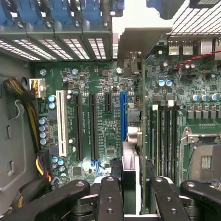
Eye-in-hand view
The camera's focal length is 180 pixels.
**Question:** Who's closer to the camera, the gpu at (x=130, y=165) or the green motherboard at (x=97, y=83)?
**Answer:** The gpu is nearer.

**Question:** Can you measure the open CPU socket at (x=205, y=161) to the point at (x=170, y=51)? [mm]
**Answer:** About 160 mm.

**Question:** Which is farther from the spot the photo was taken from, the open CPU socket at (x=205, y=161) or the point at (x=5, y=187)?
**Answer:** That would be the open CPU socket at (x=205, y=161).

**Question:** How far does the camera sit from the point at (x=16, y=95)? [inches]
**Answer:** 7.1 in from the camera.

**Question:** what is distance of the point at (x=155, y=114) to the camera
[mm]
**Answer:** Estimated at 231 mm.

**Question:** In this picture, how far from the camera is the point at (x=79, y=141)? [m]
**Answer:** I'd say 0.246 m.

